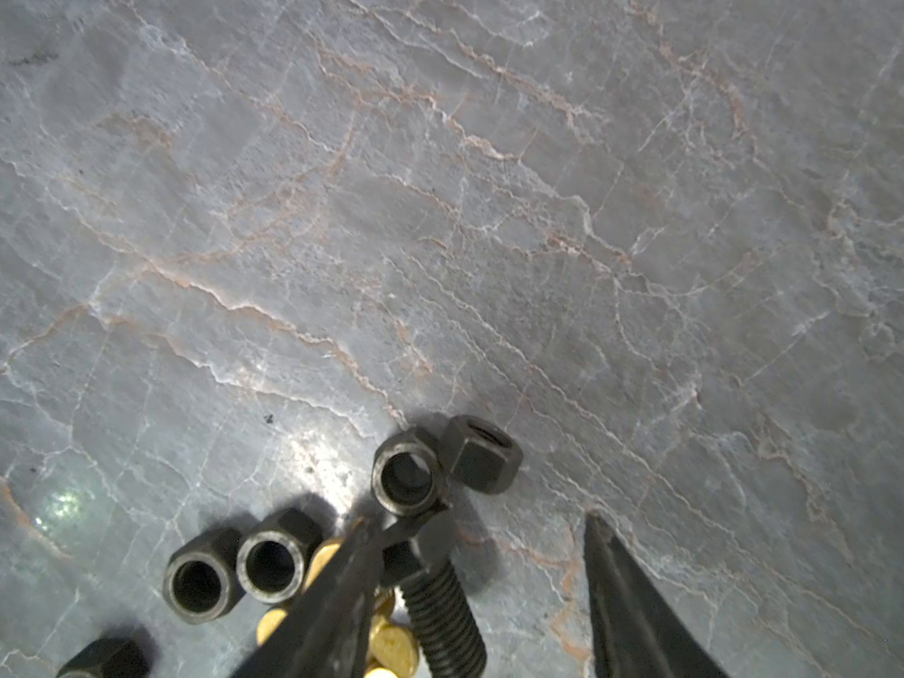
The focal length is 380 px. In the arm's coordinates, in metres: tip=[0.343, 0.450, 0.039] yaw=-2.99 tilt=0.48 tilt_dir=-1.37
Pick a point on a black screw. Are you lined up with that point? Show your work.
Black screw: at (446, 611)
Where the gripper would land: (489, 506)
Gap right in the picture ≈ -0.012 m
Gap up in the picture ≈ -0.021 m
Picture right, in the arm's axes = (cos(yaw), sin(yaw)) = (cos(-2.99), sin(-2.99)) = (-0.989, -0.151)
Picture up, in the arm's axes = (-sin(yaw), cos(yaw)) = (0.151, -0.989)
Move = gap right × picture right + gap up × picture up = -0.012 × (-0.989, -0.151) + (-0.021) × (0.151, -0.989) = (0.009, 0.023) m
Target = tip + move = (0.343, 0.450) + (0.009, 0.023) = (0.352, 0.473) m
Length of the move = √(0.009² + 0.023²) = 0.025 m
Lined up (within 0.02 m)? 0.025 ≥ 0.02, so no
